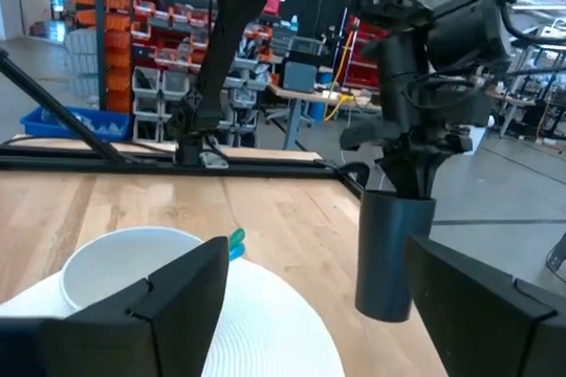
Check whether the cup near 393,251 lies right of the TCP. Answer in JSON.
=> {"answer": true}
Question for the scene: gripper goes 290 mm ahead in its facing direction — is the cup near 393,251 still beyond it? Answer in JSON.
=> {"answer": false}
Estimate the vertical offset, in the gripper's own frame, from the end-effector axis to the cup near 393,251. (in mm) A rough figure will do. Answer in JSON. Count down as positive.
=> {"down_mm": 117}
